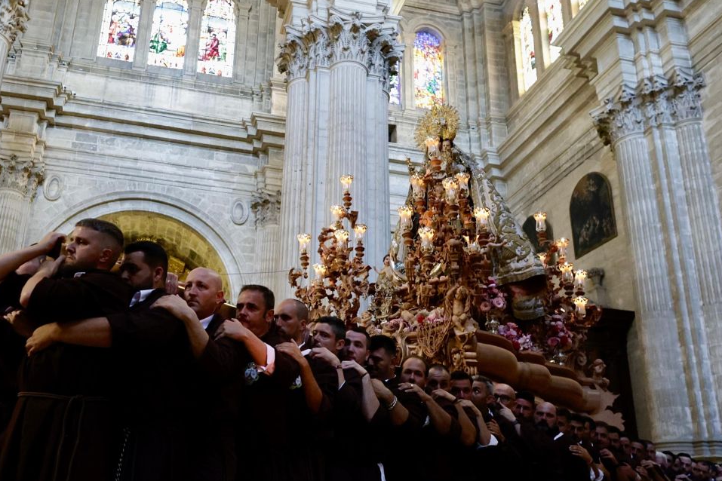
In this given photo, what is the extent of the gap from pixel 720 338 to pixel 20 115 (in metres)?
14.7

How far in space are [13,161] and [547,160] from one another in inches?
526

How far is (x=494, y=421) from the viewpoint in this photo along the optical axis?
410cm

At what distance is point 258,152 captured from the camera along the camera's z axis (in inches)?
651

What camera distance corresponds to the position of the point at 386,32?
11.4 meters

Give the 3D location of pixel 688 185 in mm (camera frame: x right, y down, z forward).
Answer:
(6050, -989, 13800)

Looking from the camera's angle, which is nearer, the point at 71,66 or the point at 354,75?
the point at 354,75

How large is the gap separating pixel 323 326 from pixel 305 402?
2.16ft

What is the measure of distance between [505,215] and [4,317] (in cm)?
1031

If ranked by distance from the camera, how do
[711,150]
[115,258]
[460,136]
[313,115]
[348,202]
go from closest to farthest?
[115,258], [348,202], [313,115], [711,150], [460,136]

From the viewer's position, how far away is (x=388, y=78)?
37.8ft

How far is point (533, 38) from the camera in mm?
20422

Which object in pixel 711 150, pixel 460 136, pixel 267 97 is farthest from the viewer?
pixel 460 136

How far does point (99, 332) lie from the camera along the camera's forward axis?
1.95m

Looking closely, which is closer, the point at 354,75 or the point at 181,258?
the point at 354,75

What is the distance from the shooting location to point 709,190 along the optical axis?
535 inches

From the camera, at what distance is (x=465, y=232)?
7.93 meters

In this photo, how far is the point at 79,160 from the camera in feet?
49.7

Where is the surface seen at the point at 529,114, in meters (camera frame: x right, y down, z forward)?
(4.47, -3.41, 19.49)

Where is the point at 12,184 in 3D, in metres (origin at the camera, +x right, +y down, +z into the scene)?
(-7.85, -1.28, 14.01)

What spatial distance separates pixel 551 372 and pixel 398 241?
126 inches

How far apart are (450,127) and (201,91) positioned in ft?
28.8

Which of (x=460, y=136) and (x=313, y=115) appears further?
(x=460, y=136)
